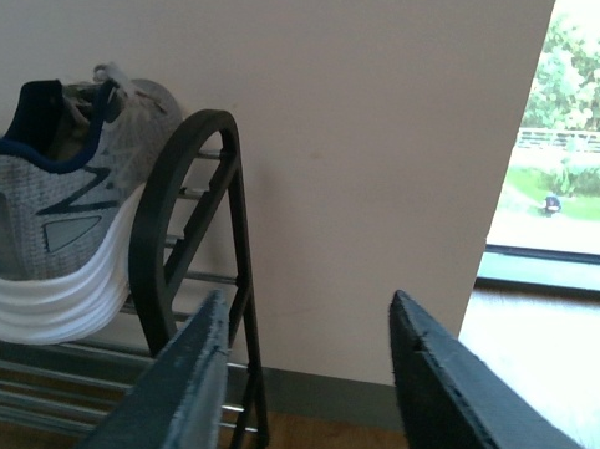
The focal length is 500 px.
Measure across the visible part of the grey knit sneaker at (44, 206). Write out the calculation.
Physical size ≈ 16.7 cm
Opposite edges: (4, 340), (81, 85)
Size in the image = √((81 - 4)² + (340 - 85)²) = 266 px
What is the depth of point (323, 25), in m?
0.410
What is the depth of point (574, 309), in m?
1.002
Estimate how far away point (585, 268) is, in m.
1.091
